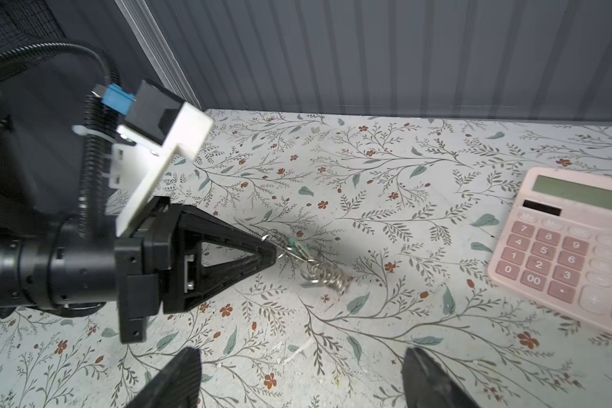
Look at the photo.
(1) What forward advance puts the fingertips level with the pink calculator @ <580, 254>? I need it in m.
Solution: 0.153 meters.
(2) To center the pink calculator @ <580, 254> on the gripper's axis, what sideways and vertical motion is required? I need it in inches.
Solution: Right 10.9 inches, down 2.8 inches.
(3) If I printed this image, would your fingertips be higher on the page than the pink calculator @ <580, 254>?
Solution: No.
